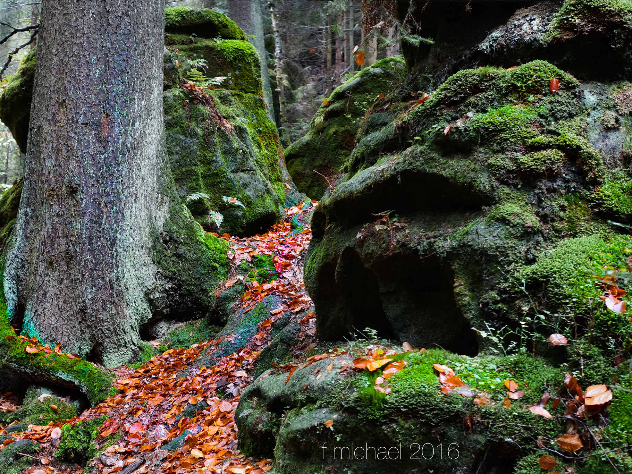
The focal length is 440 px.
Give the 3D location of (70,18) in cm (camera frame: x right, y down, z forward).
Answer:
(-321, -286, 573)

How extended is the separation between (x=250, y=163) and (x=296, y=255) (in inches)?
99.9

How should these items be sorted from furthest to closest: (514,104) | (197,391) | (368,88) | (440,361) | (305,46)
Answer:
(305,46) > (368,88) > (197,391) > (514,104) > (440,361)

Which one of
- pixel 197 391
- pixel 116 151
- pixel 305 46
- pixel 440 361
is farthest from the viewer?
pixel 305 46

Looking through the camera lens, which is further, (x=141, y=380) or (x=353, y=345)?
(x=141, y=380)

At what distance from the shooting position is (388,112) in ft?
14.6

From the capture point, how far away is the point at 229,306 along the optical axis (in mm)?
6029

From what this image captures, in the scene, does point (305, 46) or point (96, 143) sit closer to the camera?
point (96, 143)

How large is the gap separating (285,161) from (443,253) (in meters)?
8.70

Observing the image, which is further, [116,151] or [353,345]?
[116,151]

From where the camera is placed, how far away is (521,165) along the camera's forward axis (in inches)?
114

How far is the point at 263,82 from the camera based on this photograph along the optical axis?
14073mm

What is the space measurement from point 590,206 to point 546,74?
1021 mm

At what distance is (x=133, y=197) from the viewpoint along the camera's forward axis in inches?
228

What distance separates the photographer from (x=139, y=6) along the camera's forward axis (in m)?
6.01

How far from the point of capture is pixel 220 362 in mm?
5126

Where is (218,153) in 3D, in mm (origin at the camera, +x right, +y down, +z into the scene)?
(-1805, -1544, 8104)

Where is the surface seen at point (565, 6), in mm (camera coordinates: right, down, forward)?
(1901, -1762, 3338)

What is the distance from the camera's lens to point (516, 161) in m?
2.92

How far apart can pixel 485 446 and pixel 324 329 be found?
6.77 ft

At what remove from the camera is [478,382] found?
2382 millimetres

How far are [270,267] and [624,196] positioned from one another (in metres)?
4.65

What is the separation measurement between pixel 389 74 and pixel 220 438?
27.2 feet
